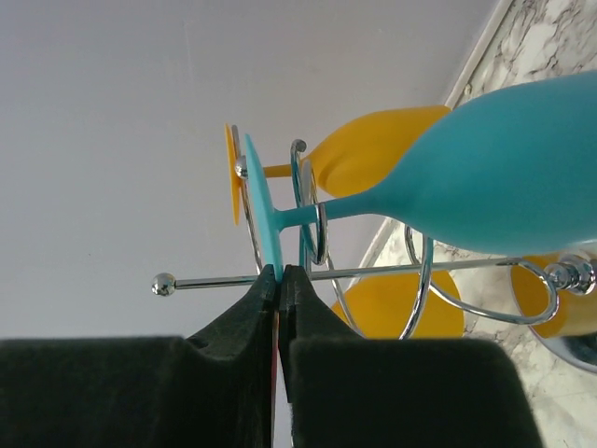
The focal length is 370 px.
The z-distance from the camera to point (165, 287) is 0.21 metres.
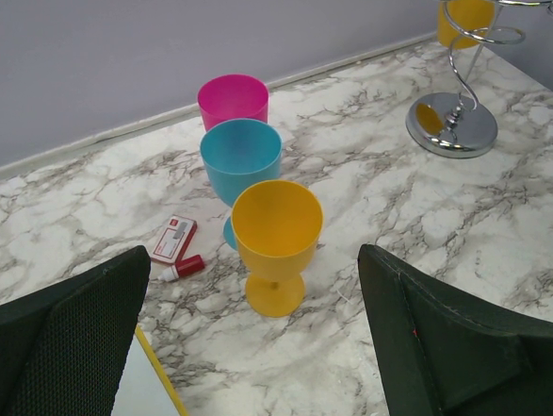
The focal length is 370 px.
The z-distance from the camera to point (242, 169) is 0.44 metres.
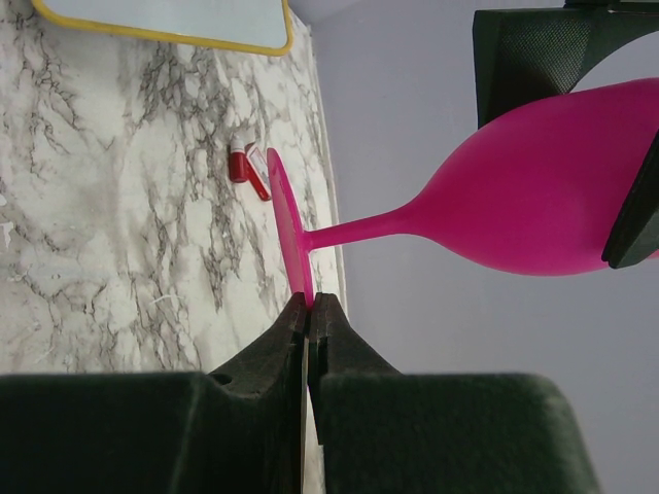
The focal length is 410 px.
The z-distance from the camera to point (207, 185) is 0.46 metres.
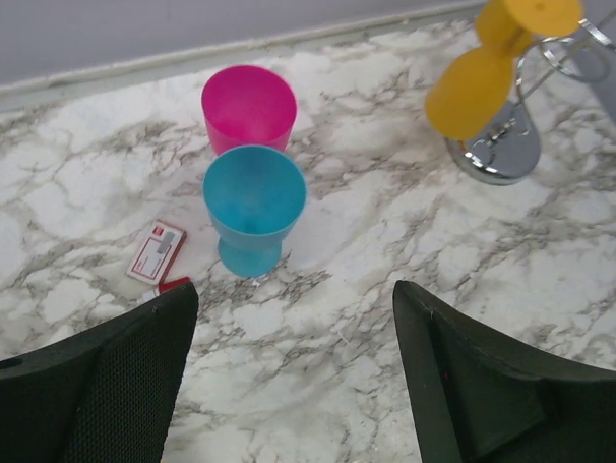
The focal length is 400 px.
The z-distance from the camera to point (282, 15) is 0.57 metres.
